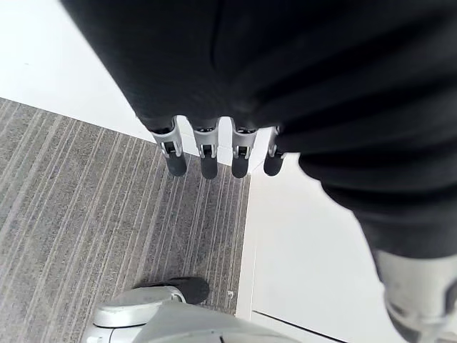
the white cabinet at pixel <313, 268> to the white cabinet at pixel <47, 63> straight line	677 millimeters
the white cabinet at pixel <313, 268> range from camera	362 millimeters
